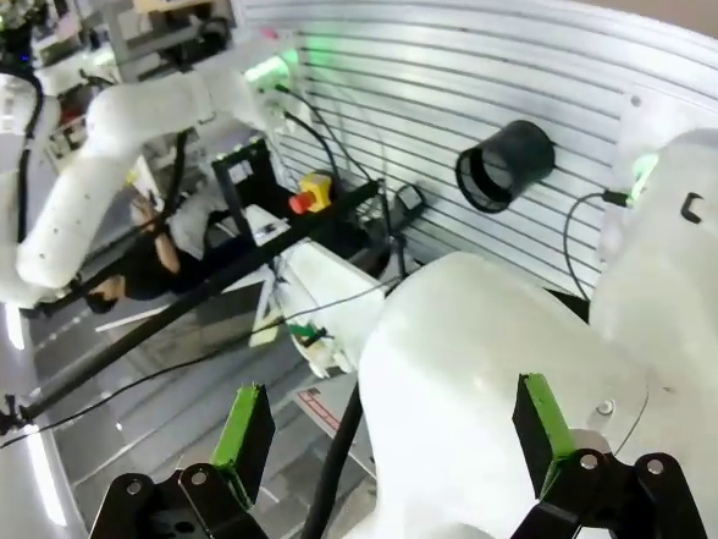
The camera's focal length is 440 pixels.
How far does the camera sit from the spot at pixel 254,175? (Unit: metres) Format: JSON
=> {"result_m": 2.275}
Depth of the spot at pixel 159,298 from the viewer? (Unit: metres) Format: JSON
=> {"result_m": 2.892}
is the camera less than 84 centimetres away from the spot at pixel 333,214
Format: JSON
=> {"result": true}
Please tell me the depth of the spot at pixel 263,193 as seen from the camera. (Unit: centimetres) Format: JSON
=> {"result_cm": 230.8}
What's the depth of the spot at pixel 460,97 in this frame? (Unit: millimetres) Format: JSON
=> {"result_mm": 561}
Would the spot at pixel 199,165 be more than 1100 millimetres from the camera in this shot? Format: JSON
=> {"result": true}
